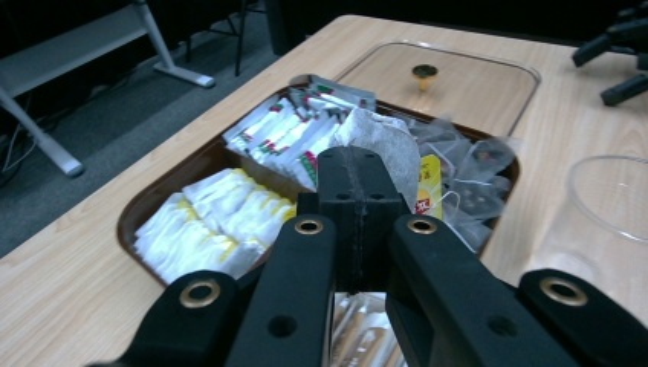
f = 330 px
Please tell me the depth of the grey tea bag @ [379, 141] as seen from the camera.
about 6.4 in
Could you estimate how far the spot at [233, 109] is from the camera?
about 18.6 in
depth of the spot at [103, 84]
about 79.3 in
How far away does the spot at [624, 28] sit from the point where this was shot?
about 15.7 in
How far is the spot at [43, 61] from where the picture was taken?
about 64.5 in
Please compute the straight-line distance between the spot at [554, 84] and the grey tea bag @ [379, 141].
about 15.7 in
What is the true 3D distance from the spot at [43, 61] to the spot at [103, 84]?
about 14.9 in
Give the depth of the spot at [248, 75] relative to the camera.
about 75.8 in
